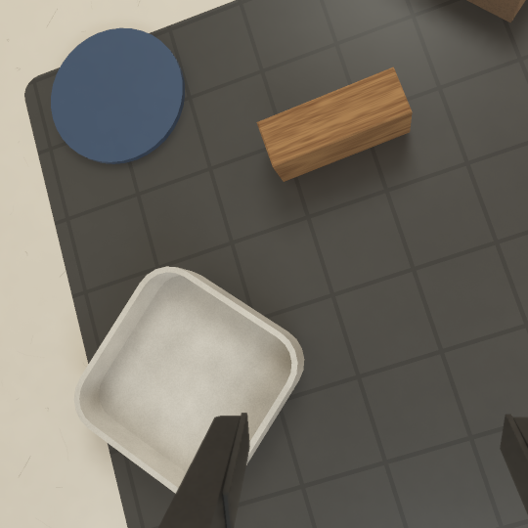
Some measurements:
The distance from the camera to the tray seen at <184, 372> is 12.0 inches.
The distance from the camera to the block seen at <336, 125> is 11.0 inches.
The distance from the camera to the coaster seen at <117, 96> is 13.0 inches.
